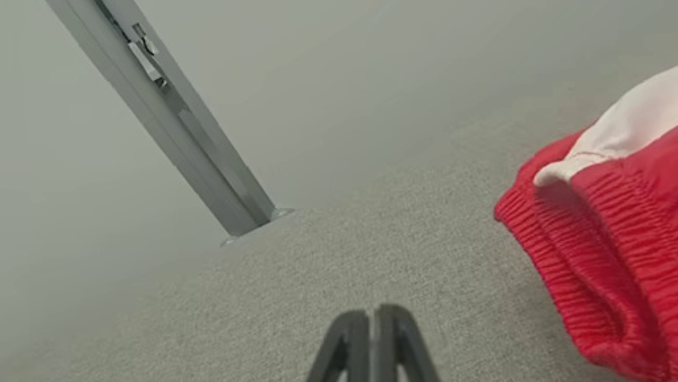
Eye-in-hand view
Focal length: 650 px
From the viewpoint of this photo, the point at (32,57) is 73.5 centimetres away.
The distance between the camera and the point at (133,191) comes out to 81.4 centimetres.
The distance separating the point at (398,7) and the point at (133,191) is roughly 38.3 centimetres.
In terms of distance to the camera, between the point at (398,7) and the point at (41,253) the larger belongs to the point at (41,253).
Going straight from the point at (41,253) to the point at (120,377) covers 51.2 centimetres.
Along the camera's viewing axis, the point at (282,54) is 74.1 centimetres out.
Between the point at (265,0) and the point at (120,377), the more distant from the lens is the point at (265,0).
